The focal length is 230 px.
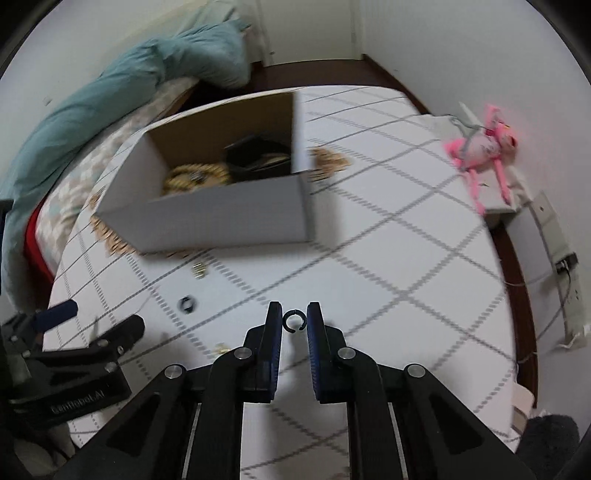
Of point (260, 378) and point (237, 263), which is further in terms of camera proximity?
point (237, 263)

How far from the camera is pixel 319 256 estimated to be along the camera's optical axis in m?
0.170

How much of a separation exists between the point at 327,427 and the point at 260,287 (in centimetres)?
10.9

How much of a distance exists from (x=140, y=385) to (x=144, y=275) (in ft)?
0.337

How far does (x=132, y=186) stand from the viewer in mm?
179

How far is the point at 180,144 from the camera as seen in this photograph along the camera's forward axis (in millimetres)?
211

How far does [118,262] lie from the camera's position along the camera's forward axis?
195 millimetres

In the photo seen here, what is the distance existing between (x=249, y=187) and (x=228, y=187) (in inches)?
0.48

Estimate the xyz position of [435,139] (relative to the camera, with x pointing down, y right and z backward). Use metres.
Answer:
(-0.140, 0.178, -0.221)

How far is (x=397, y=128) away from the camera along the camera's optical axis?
0.237 m

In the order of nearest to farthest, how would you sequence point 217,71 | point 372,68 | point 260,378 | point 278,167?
point 260,378, point 278,167, point 217,71, point 372,68

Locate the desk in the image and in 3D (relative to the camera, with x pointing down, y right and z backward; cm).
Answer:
(388, 266), at (1.1, 7.0, -15.8)

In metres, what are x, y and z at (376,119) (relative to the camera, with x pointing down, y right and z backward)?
(-0.174, 0.109, -0.250)

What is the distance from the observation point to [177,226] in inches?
6.10

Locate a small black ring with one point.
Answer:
(294, 321)

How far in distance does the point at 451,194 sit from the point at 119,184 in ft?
1.048

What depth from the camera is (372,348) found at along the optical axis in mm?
133

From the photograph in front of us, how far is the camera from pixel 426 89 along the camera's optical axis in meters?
0.806

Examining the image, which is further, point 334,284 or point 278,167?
point 278,167
